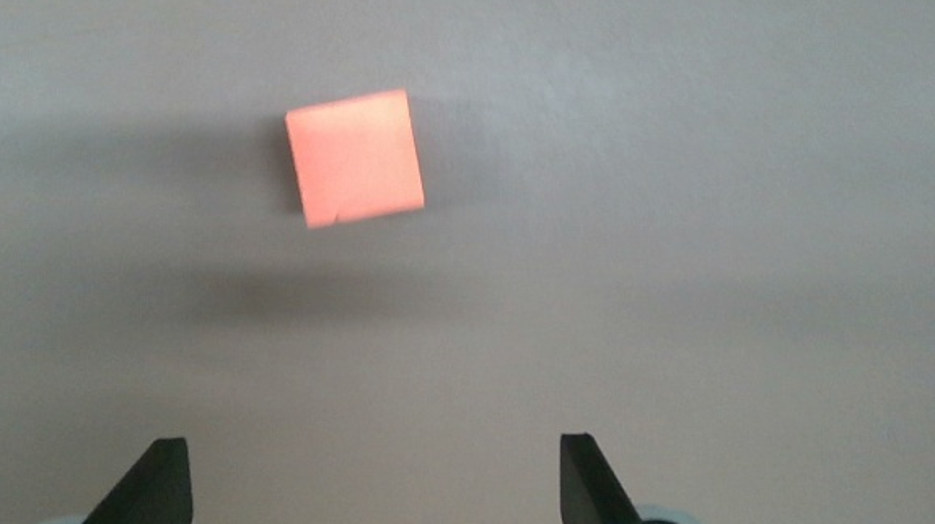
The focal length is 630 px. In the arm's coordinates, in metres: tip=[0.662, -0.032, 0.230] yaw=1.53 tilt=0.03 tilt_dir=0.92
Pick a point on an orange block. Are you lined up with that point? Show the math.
Orange block: pixel (354, 150)
Spot straight below the gripper: (386, 267)
Offset right in the image: about -0.015 m
Offset up in the image: about 0.072 m
Image right, in the arm's axes = (cos(yaw), sin(yaw)) = (cos(1.53), sin(1.53)) = (0.041, 0.999)
Image up, in the arm's axes = (-sin(yaw), cos(yaw)) = (-0.999, 0.041)
Move = offset right * image right + offset up * image up = -0.015 * (0.041, 0.999) + 0.072 * (-0.999, 0.041) = (-0.073, -0.012) m
New position = tip + move = (0.662, -0.032) + (-0.073, -0.012) = (0.589, -0.044) m
Length of the move = sqrt((-0.073)^2 + (-0.012)^2) = 0.074 m
Lined up (within 0.02 m)? 0.074 >= 0.02, so no
